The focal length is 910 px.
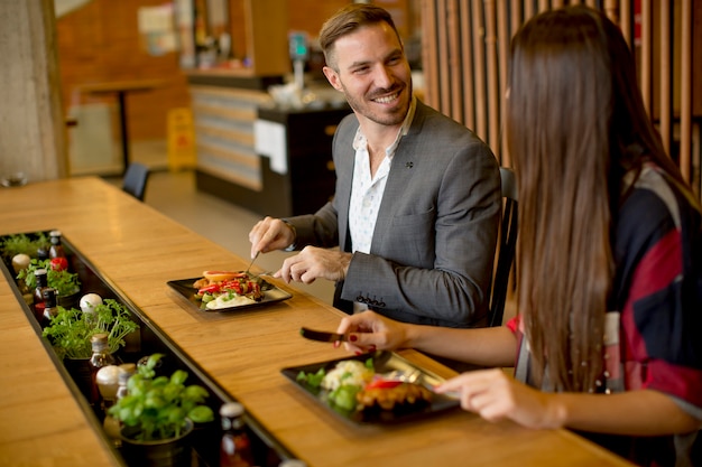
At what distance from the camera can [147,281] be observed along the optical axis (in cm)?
245

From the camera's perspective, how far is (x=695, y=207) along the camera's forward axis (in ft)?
4.72

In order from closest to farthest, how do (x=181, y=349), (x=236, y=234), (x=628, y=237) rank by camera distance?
(x=628, y=237) → (x=181, y=349) → (x=236, y=234)

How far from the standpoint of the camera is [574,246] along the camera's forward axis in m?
1.44

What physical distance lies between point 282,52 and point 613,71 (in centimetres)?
644

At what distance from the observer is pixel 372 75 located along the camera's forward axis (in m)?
2.35

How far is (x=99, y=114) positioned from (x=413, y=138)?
8.20 meters

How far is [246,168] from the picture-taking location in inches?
314

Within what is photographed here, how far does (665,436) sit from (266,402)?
686 mm

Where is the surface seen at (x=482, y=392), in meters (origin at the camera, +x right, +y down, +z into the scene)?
(0.20, 0.24, 1.36)

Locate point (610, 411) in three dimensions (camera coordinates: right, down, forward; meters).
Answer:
(0.40, 0.28, 1.41)

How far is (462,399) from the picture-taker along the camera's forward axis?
4.53 ft

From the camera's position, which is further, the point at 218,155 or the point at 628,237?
the point at 218,155

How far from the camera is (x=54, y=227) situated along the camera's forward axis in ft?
10.8

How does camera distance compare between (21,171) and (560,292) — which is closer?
(560,292)

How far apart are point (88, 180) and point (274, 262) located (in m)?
1.74

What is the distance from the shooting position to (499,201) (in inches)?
89.9

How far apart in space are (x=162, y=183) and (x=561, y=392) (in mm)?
8763

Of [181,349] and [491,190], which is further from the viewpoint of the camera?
[491,190]

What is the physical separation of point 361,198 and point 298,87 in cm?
466

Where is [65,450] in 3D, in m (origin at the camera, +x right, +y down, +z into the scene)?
(-0.44, 0.33, 1.39)

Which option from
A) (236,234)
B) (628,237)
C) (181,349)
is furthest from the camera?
(236,234)

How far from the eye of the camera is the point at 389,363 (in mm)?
1684
